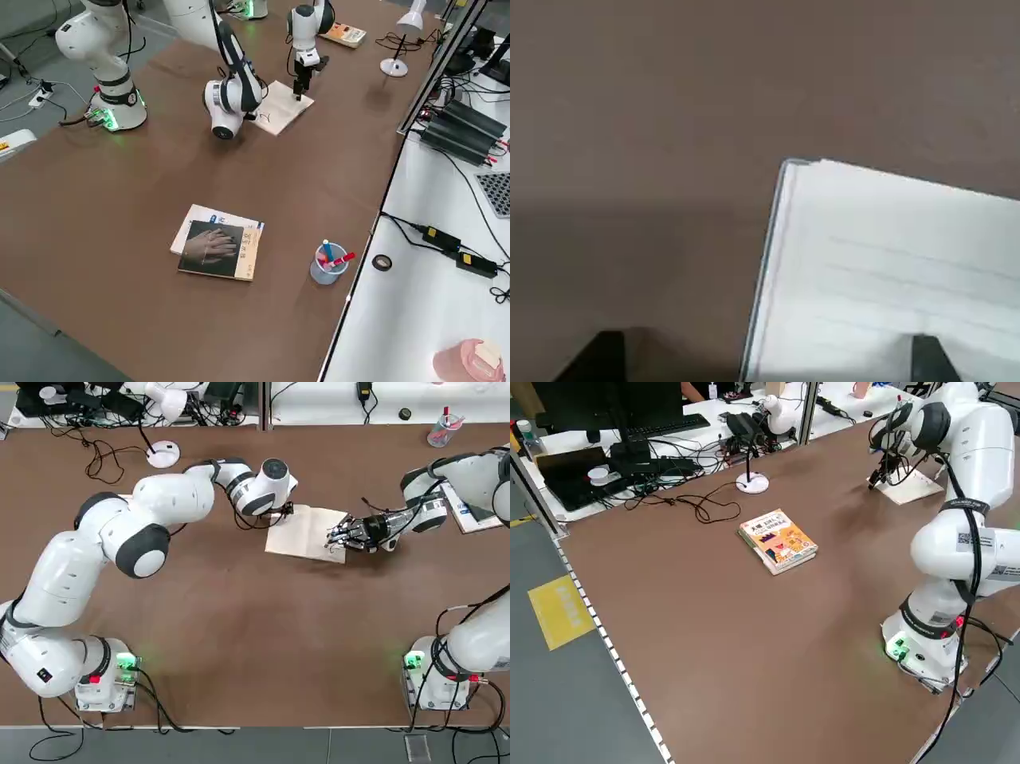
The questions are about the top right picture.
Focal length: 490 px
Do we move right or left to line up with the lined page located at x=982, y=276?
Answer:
right
